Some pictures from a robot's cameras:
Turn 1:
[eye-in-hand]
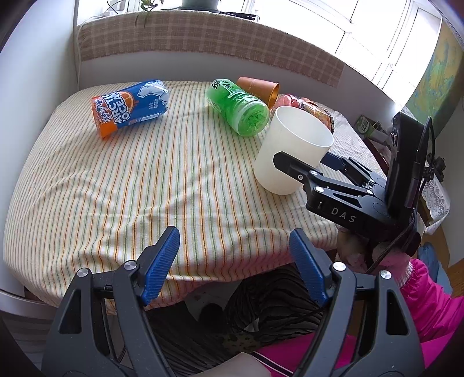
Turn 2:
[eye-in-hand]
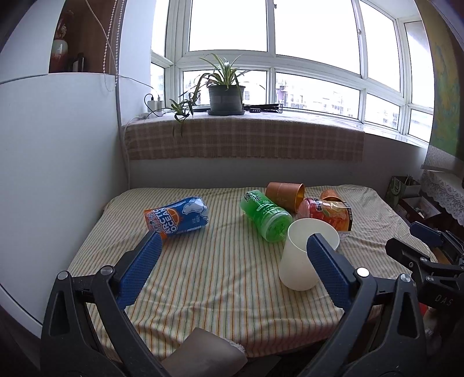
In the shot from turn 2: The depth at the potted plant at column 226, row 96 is 589 mm.
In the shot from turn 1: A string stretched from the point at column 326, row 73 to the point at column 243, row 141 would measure 526 mm.
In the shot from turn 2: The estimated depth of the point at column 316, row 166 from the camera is 607 mm.
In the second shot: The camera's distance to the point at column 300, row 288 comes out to 218 mm.
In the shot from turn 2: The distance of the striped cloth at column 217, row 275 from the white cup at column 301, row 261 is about 135 mm.
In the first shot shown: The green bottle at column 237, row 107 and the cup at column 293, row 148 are 122 mm apart.
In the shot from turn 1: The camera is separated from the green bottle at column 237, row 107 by 246 mm.
